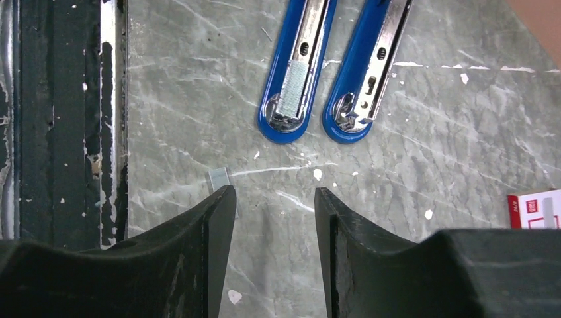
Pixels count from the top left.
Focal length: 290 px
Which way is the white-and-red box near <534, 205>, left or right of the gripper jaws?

right

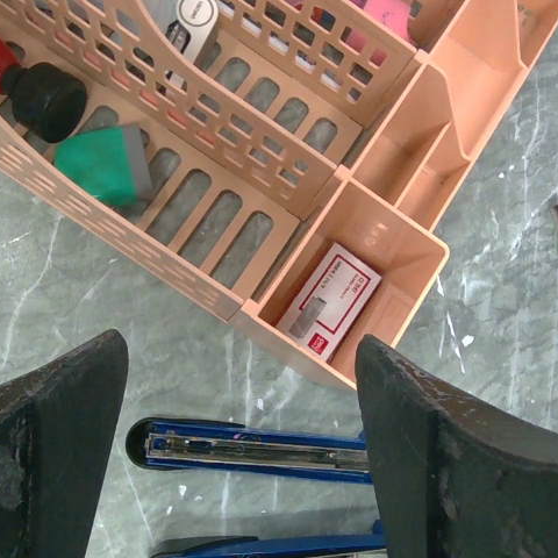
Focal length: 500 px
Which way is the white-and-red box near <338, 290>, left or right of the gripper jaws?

right

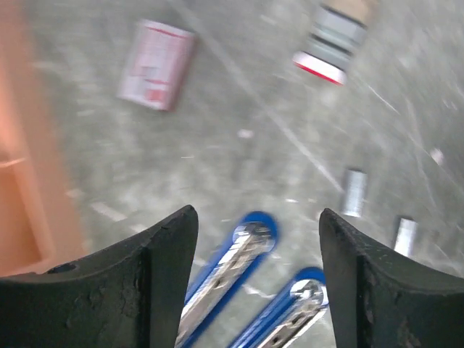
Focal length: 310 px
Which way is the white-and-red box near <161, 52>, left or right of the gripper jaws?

left

